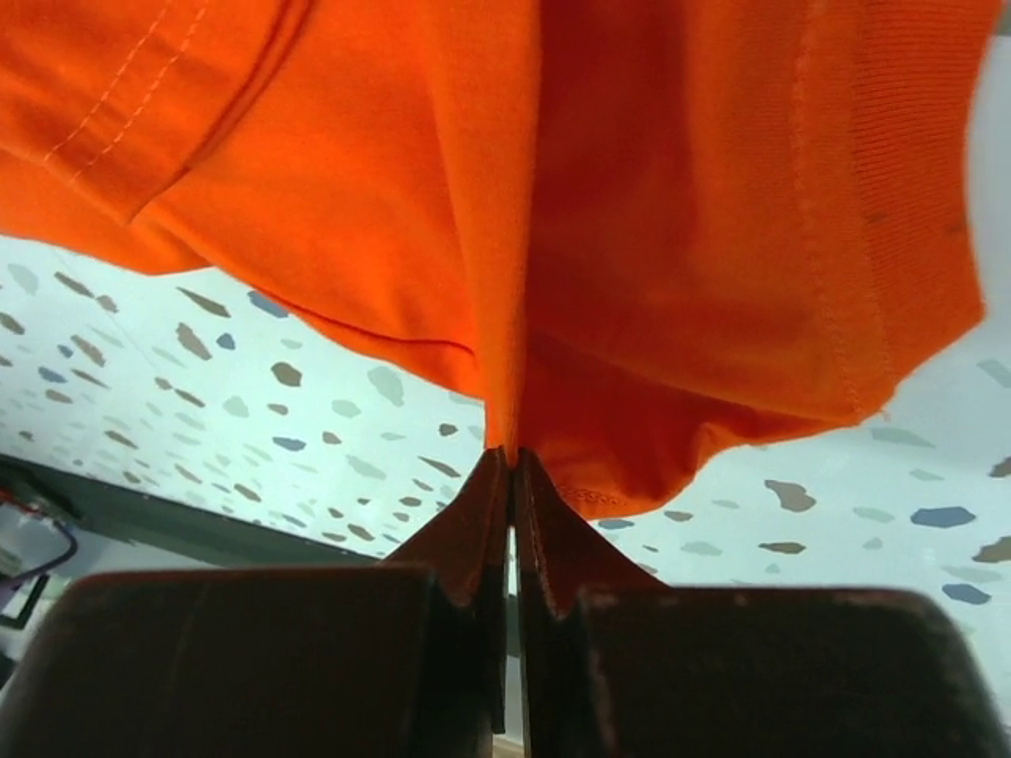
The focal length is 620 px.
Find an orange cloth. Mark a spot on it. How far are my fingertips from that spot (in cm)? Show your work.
Where the fingertips would meet: pixel (512, 463), depth ≈ 14.9 cm
Orange cloth: pixel (661, 228), depth ≈ 12.8 cm
Ahead = object depth − fingertip depth = 12.8 − 14.9 = -2.1 cm
Right of the fingertips ≈ 3.1 cm
Down from the fingertips ≈ -5.1 cm
Straight-line distance = √(ahead² + right² + down²) = √((-2.1)² + 3.1² + (-5.1)²) = 6.3 cm
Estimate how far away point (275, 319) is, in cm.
20.3
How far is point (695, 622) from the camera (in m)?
0.032
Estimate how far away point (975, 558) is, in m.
0.191
